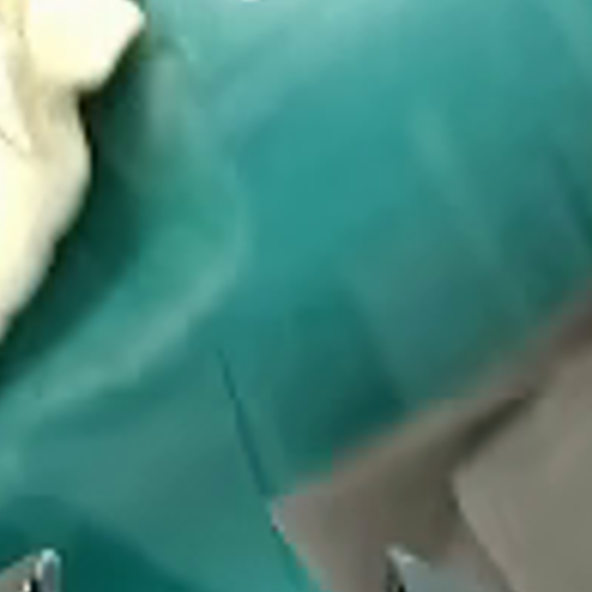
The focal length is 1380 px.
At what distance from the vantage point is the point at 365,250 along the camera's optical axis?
0.413 metres

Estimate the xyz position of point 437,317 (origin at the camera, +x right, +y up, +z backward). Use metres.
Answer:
(0.039, -0.006, -0.393)

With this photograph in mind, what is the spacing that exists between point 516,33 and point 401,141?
0.143 ft

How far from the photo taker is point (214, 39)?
47.3 cm

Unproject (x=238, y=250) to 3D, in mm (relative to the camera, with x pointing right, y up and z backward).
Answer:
(-18, 14, -441)

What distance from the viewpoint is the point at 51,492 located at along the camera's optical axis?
18.12 inches

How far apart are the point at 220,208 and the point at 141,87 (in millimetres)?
65

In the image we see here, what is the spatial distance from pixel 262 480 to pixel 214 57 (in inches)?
5.86

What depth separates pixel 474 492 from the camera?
364 millimetres

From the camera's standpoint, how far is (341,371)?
0.406 meters

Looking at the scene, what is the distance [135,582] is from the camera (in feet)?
1.403

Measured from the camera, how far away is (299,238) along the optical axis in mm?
429

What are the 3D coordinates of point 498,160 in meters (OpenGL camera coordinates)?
(0.056, 0.038, -0.396)

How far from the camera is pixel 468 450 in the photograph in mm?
367

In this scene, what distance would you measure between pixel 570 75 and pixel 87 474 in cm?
19.6

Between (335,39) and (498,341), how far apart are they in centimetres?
11.9

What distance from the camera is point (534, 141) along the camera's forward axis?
391 mm

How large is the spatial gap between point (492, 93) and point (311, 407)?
103 millimetres
